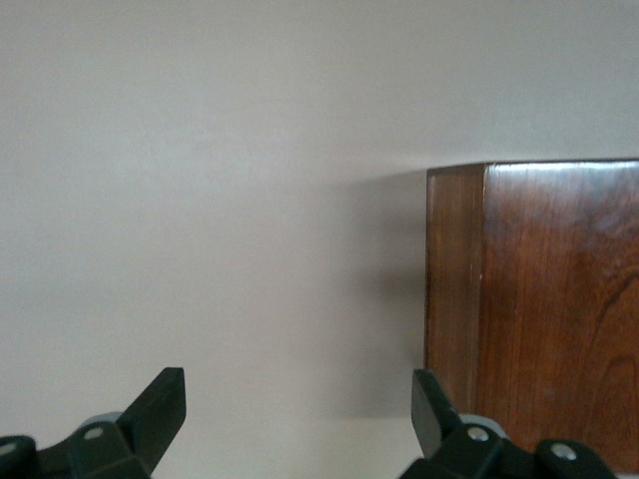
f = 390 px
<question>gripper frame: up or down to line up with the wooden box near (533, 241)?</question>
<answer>up</answer>
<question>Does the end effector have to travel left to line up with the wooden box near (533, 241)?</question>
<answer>no</answer>
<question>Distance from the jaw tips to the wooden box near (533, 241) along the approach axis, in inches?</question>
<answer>8.9 inches</answer>
